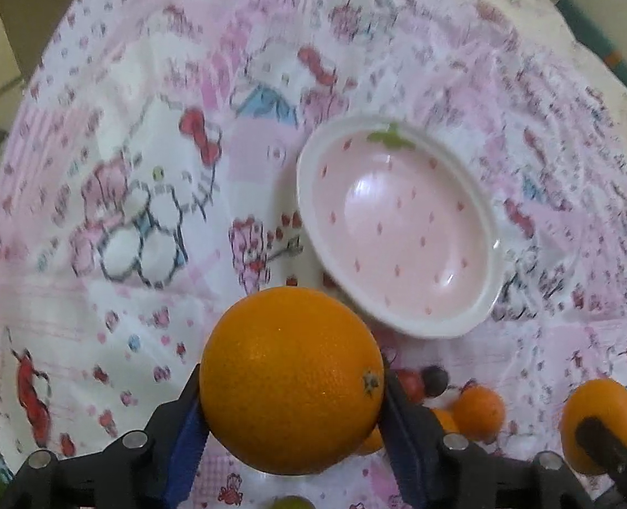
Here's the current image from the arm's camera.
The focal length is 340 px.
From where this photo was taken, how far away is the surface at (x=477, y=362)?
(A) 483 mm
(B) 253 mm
(B) 253 mm

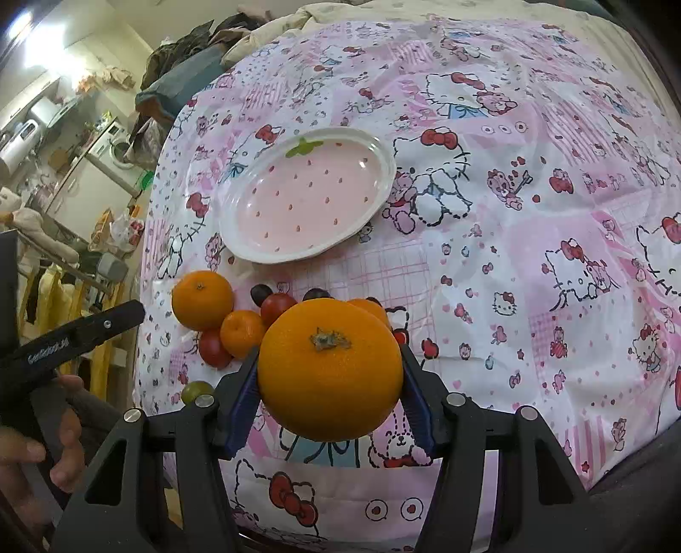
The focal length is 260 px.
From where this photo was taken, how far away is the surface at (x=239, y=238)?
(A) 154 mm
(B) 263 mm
(B) 263 mm

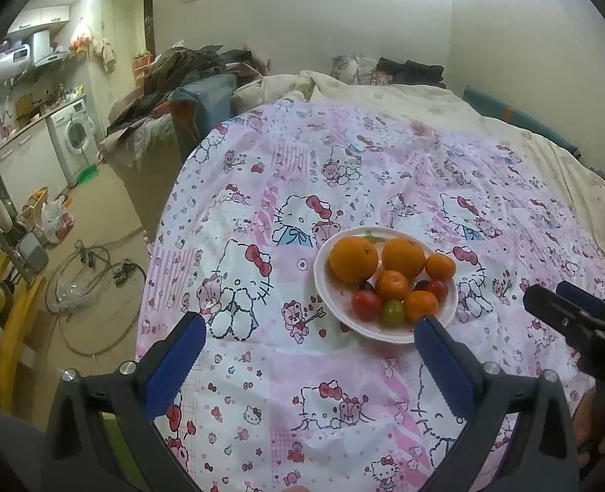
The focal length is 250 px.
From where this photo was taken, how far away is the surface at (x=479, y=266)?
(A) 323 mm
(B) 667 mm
(A) 323 mm

